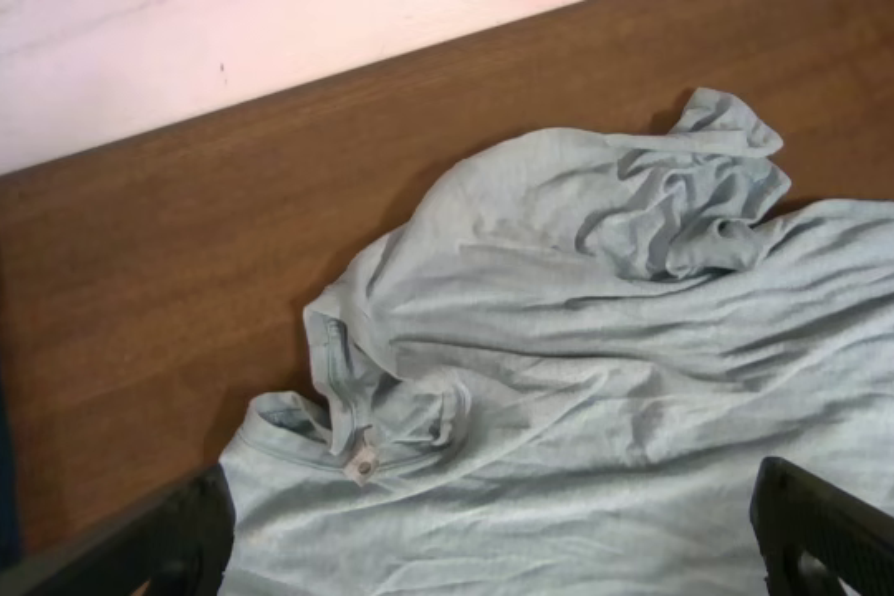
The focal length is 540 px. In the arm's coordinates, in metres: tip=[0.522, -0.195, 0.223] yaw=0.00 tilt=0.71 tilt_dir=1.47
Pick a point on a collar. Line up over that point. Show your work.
Collar: at (355, 437)
Where the gripper would land: (458, 450)
Gap right in the image ~ -0.058 m
Gap up in the image ~ 0.006 m
Image right, in the arm's axes = (cos(yaw), sin(yaw)) = (cos(0.00), sin(0.00)) = (1.000, 0.000)
Image up, in the arm's axes = (-sin(yaw), cos(yaw)) = (0.000, 1.000)
Move = gap right * image right + gap up * image up = -0.058 * (1.000, 0.000) + 0.006 * (0.000, 1.000) = (-0.058, 0.006) m
Goal = tip + move = (0.522, -0.195) + (-0.058, 0.006) = (0.464, -0.189) m
Distance to move = sqrt((-0.058)**2 + 0.006**2) = 0.058 m
Lined up to begin with (within 0.02 m)? 0.058 >= 0.02, so no
